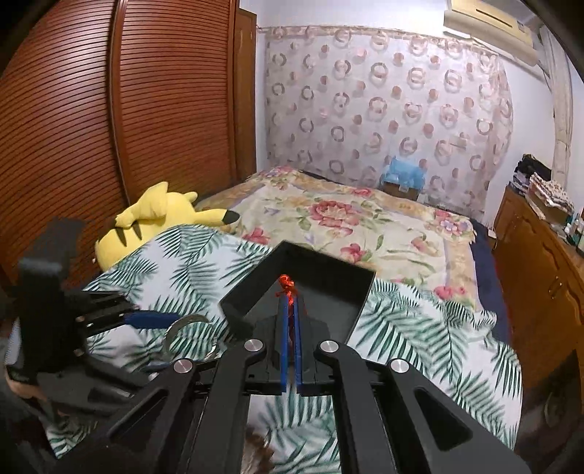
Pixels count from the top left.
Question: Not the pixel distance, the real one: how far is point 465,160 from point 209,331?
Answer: 205.5 cm

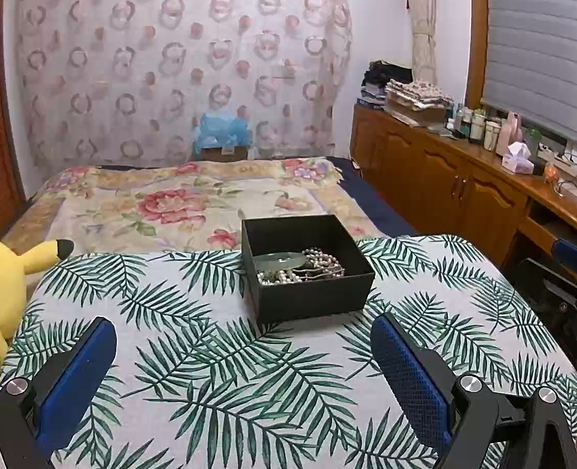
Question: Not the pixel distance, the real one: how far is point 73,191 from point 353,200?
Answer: 117.7 cm

